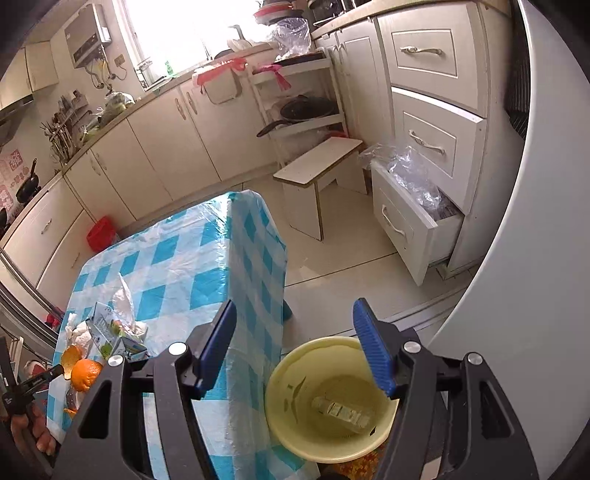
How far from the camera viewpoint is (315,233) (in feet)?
2.846

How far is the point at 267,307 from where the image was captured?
465 mm

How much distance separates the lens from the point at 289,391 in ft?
1.249

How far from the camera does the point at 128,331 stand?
8.68 inches

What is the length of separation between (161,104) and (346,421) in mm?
1520

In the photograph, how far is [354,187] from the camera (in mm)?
1010

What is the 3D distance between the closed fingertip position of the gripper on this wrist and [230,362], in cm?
12.4

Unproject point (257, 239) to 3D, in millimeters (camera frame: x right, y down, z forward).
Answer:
(-86, -20, 520)

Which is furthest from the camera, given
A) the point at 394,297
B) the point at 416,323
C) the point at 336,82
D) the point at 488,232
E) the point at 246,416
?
the point at 336,82

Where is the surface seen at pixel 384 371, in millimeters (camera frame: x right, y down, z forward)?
(32, 45, 70)

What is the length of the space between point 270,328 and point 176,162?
1.177m

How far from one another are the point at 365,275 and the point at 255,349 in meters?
0.507

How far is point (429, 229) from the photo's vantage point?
1.346ft

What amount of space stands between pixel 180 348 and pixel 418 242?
526 mm

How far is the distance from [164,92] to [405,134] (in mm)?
1172

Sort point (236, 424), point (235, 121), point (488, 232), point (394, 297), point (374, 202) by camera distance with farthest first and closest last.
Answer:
1. point (235, 121)
2. point (374, 202)
3. point (394, 297)
4. point (488, 232)
5. point (236, 424)

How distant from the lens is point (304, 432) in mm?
339

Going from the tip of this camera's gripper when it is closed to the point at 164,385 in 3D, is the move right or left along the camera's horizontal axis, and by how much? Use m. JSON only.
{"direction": "left", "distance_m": 0.042}

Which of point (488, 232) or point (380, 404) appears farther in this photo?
point (488, 232)

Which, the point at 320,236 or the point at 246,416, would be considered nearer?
the point at 246,416

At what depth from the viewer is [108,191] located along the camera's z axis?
1136 millimetres

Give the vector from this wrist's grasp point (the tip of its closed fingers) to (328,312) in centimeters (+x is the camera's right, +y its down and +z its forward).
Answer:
(9.8, 15.8, 53.3)

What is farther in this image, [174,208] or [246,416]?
[174,208]

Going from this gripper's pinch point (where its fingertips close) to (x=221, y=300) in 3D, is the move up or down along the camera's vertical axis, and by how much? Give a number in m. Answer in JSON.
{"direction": "down", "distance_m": 0.024}

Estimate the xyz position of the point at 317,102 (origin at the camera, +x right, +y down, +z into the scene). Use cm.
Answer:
(10.6, -70.0, 92.7)

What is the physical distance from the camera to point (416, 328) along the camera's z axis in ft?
1.807

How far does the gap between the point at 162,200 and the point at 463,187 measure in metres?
1.560
